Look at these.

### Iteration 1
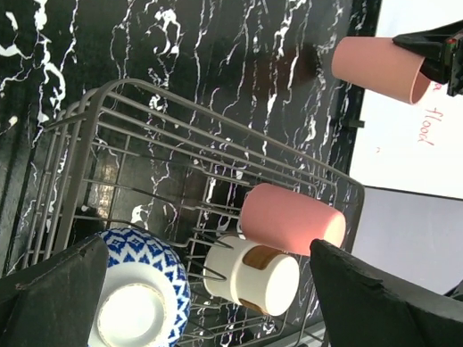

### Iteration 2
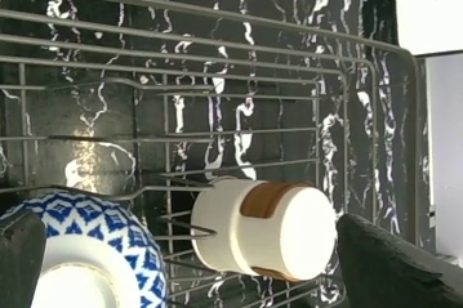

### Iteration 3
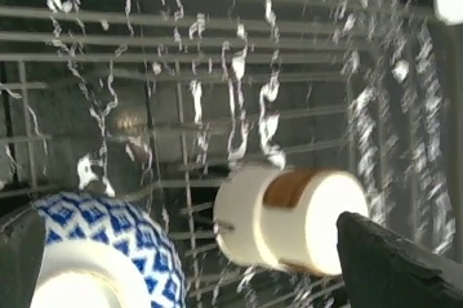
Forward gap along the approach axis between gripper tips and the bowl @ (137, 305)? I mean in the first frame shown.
16 mm
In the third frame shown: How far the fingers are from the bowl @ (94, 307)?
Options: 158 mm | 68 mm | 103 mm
103 mm
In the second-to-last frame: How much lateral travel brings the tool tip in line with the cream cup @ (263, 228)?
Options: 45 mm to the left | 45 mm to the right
45 mm to the right
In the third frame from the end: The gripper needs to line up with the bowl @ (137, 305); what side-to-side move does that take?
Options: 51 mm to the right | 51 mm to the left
51 mm to the left
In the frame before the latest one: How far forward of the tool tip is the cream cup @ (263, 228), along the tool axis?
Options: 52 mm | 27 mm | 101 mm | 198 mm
101 mm
